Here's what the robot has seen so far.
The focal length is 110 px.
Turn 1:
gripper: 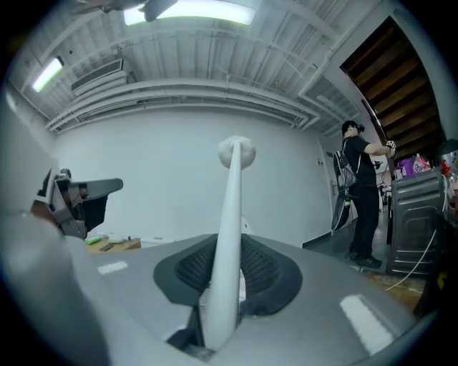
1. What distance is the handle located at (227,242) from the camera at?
around 0.3 feet
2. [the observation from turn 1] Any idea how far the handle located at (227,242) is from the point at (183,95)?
around 6.1 feet
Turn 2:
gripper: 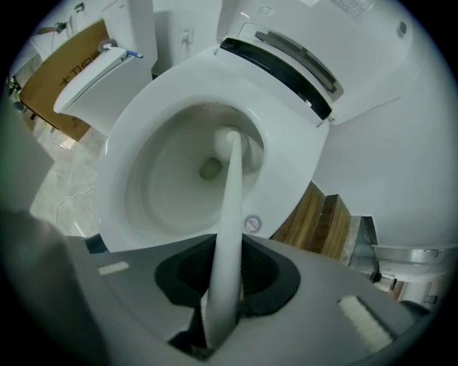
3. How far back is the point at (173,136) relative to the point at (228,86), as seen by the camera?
around 0.3 feet
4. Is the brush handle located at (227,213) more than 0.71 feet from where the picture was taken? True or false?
false
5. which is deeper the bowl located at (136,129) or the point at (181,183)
the point at (181,183)
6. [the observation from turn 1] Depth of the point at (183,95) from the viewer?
around 4.1 feet
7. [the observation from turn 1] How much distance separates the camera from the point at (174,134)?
around 4.3 feet
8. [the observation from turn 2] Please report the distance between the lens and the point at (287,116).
around 0.6 feet
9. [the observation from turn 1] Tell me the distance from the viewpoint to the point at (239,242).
around 0.3 feet
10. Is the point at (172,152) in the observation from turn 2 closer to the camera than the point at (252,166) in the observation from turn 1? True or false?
true
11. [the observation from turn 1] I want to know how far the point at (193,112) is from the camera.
around 4.8 feet
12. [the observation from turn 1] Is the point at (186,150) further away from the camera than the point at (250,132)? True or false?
false
